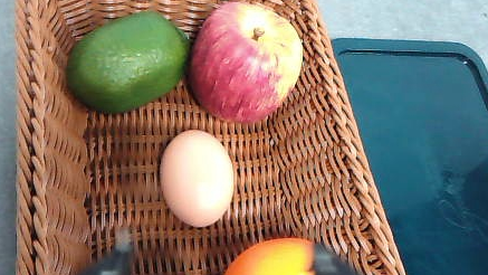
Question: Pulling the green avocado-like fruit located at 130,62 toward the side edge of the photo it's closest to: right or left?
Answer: left

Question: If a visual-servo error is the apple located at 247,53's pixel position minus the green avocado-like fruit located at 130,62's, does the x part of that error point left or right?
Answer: right

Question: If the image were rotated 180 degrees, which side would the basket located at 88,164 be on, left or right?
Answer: right

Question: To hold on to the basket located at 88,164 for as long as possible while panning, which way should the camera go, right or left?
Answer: left

